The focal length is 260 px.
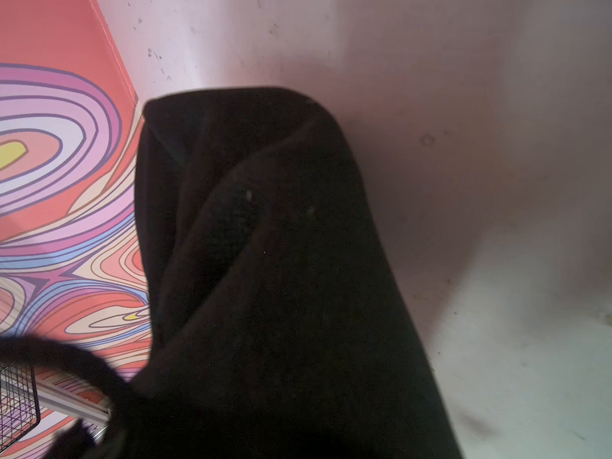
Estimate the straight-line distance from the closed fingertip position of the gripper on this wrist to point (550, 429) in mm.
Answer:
115

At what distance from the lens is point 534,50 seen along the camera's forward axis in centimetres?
6.4

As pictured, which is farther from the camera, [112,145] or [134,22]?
[112,145]

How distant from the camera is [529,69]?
67 millimetres

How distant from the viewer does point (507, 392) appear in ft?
0.41

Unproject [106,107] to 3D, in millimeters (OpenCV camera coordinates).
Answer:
(-332, -188, 402)

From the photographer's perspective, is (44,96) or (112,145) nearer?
(44,96)

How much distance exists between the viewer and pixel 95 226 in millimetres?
481

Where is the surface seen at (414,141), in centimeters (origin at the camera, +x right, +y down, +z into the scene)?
(3.9, -3.0, 9.7)

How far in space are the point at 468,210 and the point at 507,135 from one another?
0.086 ft

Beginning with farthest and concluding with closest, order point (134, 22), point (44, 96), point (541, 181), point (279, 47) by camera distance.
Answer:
point (44, 96)
point (134, 22)
point (279, 47)
point (541, 181)

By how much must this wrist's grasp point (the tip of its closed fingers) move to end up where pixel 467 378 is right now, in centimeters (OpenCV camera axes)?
(9.0, 2.1, 4.4)

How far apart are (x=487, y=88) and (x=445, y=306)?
8.9 centimetres

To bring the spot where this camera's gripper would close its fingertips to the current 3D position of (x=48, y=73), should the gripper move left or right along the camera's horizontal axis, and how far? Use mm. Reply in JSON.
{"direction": "left", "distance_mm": 360}

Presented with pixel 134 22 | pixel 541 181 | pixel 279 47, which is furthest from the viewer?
pixel 134 22

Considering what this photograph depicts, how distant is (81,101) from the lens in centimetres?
37.7

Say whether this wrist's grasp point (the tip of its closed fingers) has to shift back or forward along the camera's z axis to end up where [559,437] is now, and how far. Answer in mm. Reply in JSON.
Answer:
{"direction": "forward", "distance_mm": 20}

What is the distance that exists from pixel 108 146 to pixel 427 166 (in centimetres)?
52.9

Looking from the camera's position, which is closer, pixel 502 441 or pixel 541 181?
pixel 541 181

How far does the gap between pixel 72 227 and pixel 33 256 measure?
0.08 meters

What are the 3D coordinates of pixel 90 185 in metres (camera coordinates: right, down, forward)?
(-0.394, -0.075, 0.440)

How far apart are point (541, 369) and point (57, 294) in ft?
2.38

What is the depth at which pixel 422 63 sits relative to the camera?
82 mm

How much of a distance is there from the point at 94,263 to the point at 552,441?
27.01 inches

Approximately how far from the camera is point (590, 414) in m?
0.10

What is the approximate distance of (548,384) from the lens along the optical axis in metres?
0.11

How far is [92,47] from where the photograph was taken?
1.167ft
